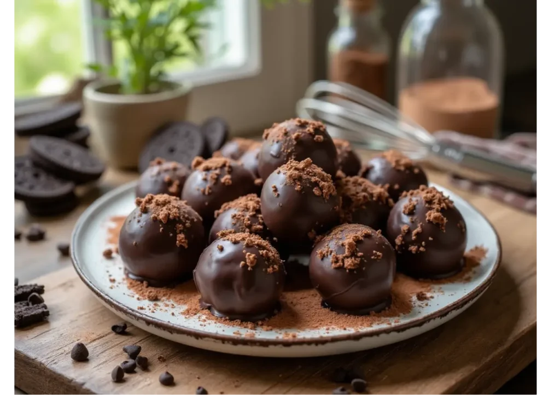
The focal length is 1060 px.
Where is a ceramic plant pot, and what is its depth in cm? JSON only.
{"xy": [129, 119], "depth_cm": 69.9}
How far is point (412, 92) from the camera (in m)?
0.770
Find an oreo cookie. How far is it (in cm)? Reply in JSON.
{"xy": [65, 159], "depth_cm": 66.1}
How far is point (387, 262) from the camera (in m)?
0.500
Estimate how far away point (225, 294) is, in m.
0.491
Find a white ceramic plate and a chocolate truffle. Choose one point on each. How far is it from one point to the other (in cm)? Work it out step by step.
White ceramic plate: at (269, 340), depth ≈ 47.6 cm
Chocolate truffle: at (299, 204), depth ≈ 50.8 cm
Difference in the image plane ≈ 6.2 cm
Depth difference = 50.8 - 47.6 = 3.2 cm
Straight-line distance = sqrt(difference in the image plane^2 + depth difference^2) = sqrt(6.2^2 + 3.2^2) = 7.0 cm
